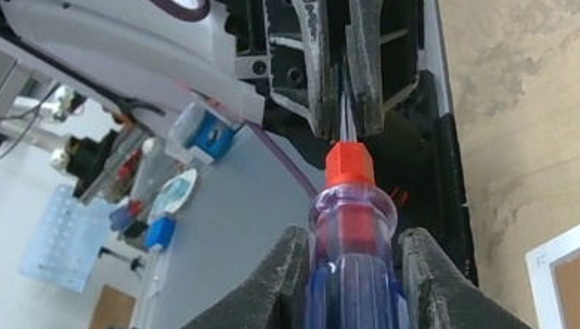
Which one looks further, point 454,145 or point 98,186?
point 98,186

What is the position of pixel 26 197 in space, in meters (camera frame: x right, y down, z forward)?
(-1.169, 0.148, 3.039)

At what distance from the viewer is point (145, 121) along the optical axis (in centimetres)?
117.7

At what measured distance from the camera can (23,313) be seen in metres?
2.757

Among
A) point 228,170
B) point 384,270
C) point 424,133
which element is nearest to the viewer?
point 384,270

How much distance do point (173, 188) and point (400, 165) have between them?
0.579 m

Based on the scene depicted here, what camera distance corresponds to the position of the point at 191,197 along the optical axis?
38.16 inches

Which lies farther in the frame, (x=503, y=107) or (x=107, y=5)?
(x=503, y=107)

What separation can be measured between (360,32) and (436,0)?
50.0 cm

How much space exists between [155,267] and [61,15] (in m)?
0.553

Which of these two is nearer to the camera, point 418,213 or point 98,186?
point 418,213

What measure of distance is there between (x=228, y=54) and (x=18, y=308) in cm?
265.6

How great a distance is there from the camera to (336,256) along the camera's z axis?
0.127 meters

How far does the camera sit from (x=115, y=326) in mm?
2947

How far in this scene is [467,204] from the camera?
47.1cm

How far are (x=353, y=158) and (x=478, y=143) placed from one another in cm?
36.0

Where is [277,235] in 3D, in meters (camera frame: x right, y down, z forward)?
(-0.011, 0.075, 0.687)

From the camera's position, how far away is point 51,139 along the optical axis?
174.5 cm

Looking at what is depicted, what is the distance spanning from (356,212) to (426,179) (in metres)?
0.381

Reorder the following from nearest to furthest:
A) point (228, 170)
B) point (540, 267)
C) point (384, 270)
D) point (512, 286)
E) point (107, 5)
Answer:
point (384, 270) → point (540, 267) → point (512, 286) → point (107, 5) → point (228, 170)

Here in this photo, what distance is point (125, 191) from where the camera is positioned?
177.4cm

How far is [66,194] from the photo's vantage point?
288.8 cm

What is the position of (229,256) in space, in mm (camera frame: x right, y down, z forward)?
(-67, 107, 760)
